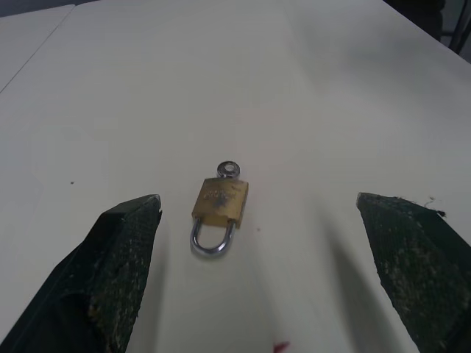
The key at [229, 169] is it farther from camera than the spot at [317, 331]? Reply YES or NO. YES
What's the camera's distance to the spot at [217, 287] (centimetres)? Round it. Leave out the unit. 12
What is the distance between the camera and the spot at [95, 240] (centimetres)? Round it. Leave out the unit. 7
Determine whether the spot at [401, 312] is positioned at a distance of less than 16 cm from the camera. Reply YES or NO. YES
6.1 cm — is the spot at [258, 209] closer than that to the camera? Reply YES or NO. NO
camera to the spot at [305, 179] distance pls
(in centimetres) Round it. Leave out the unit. 15
